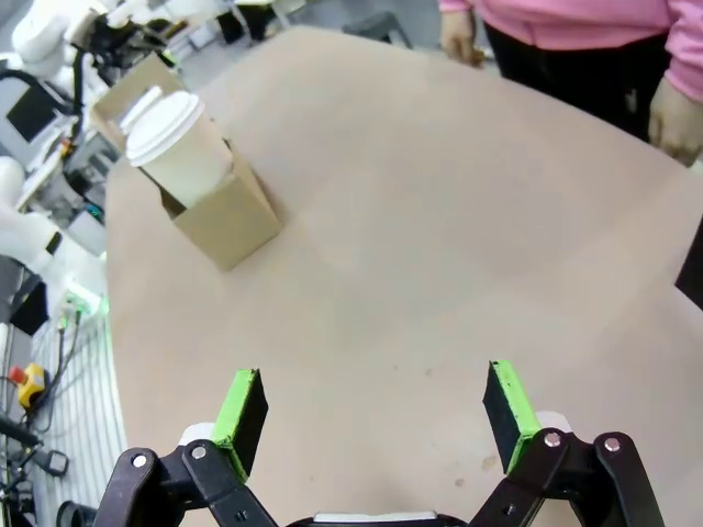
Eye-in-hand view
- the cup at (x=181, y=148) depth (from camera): 32.3cm
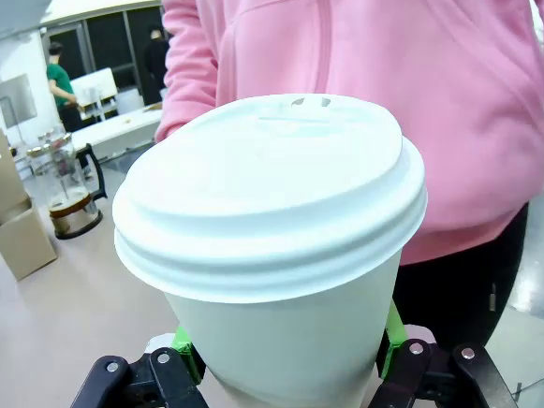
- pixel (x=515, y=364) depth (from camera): 95.2cm
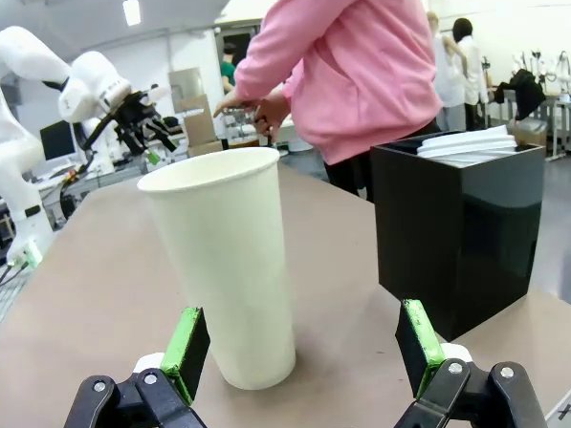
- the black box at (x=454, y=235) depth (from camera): 22.1cm
